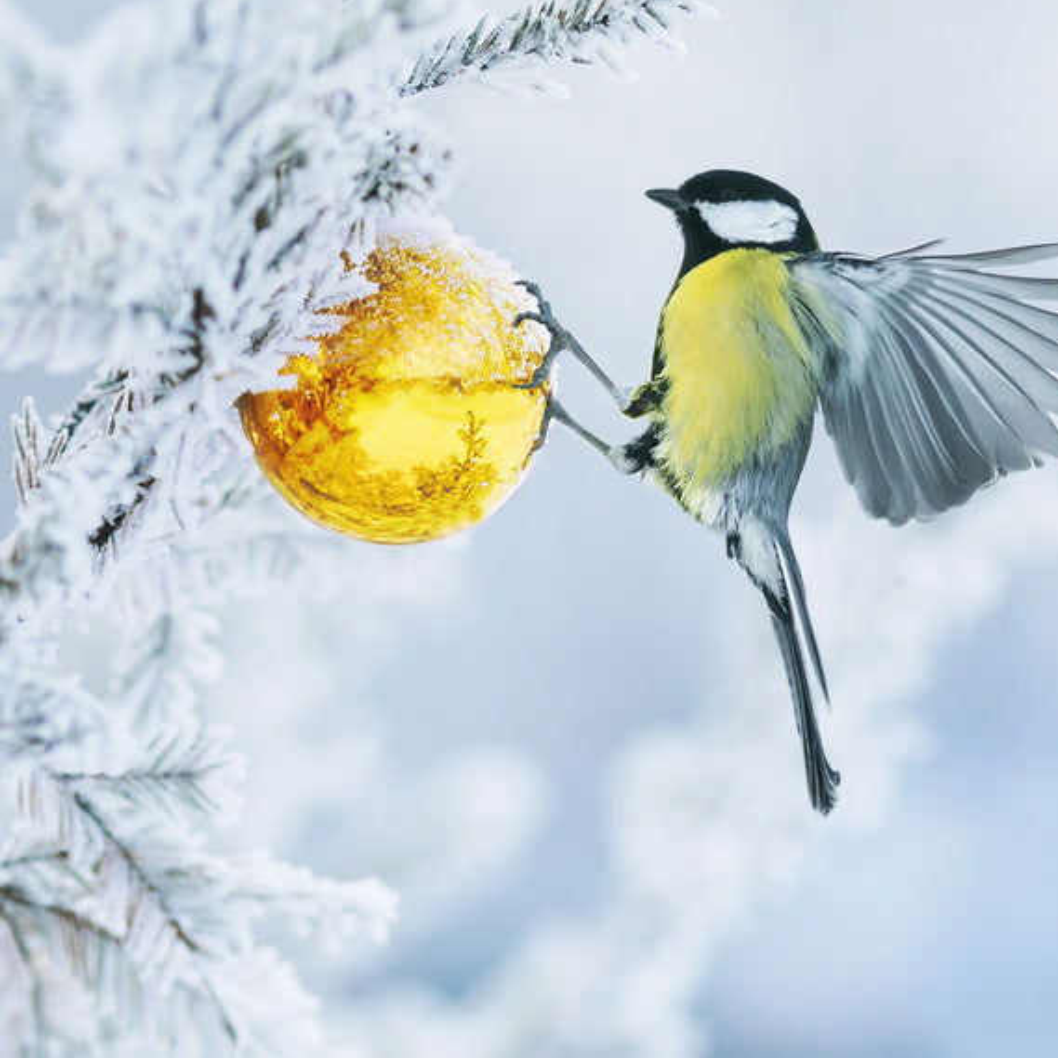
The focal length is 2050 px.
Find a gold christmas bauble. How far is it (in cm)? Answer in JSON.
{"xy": [408, 400], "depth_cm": 38.6}
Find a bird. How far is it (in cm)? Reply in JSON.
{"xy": [850, 365], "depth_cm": 47.5}
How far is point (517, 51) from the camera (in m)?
0.39
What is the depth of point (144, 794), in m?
0.40
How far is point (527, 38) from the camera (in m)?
0.39
